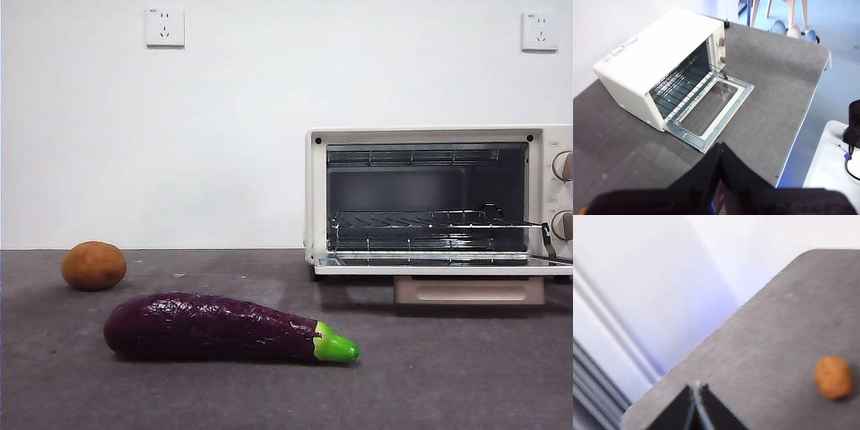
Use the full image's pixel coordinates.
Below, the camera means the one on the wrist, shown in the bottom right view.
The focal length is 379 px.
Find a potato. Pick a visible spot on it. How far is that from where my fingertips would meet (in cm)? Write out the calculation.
Where the fingertips would meet: pixel (698, 393), depth ≈ 13.4 cm
Potato: pixel (834, 376), depth ≈ 64.9 cm
Ahead = object depth − fingertip depth = 64.9 − 13.4 = 51.5 cm
Right of the fingertips ≈ 23.1 cm
Down from the fingertips ≈ 7.1 cm
Straight-line distance = √(ahead² + right² + down²) = √(51.5² + 23.1² + 7.1²) = 56.9 cm
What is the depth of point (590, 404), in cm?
161.3
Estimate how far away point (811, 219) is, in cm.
107.1
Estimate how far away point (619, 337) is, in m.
1.591
